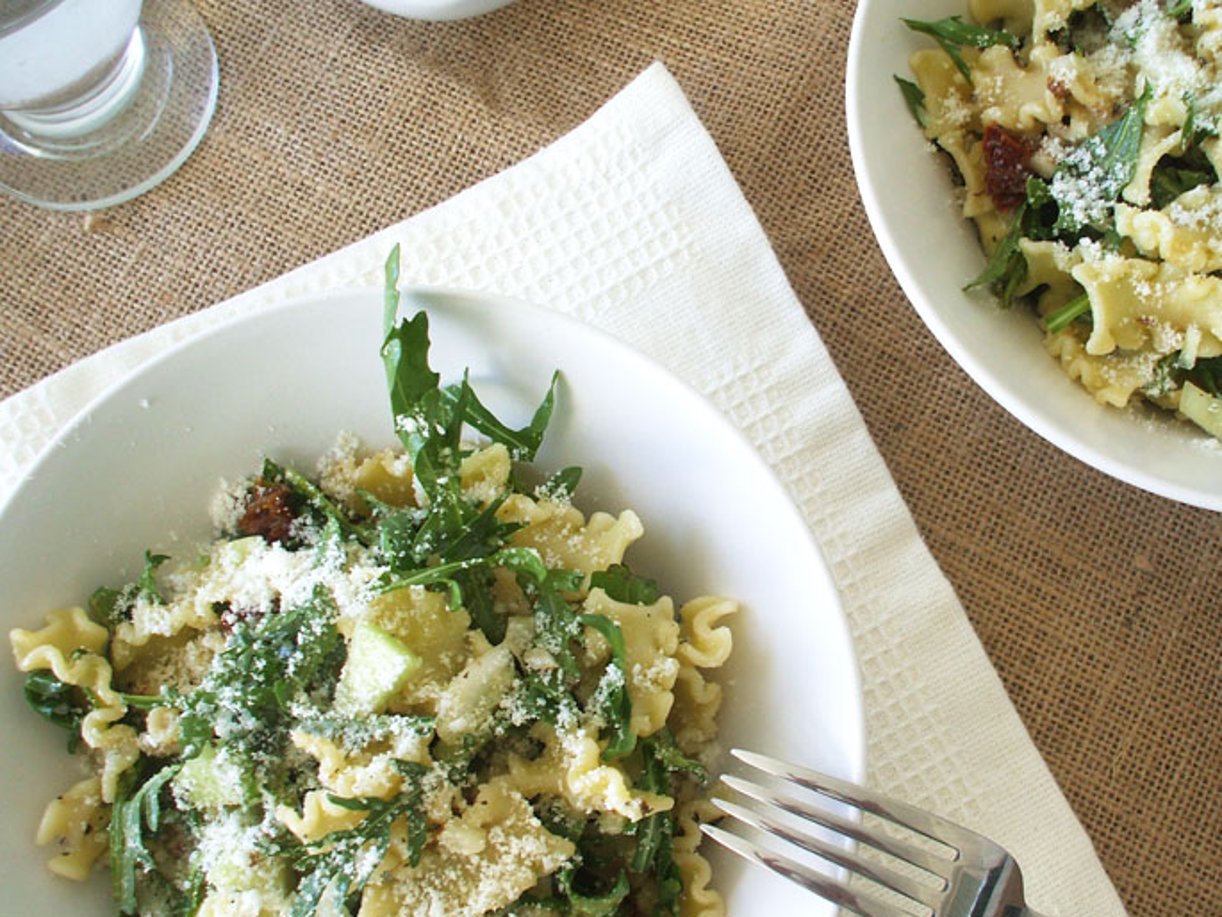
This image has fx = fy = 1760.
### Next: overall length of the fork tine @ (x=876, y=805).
about 60 millimetres

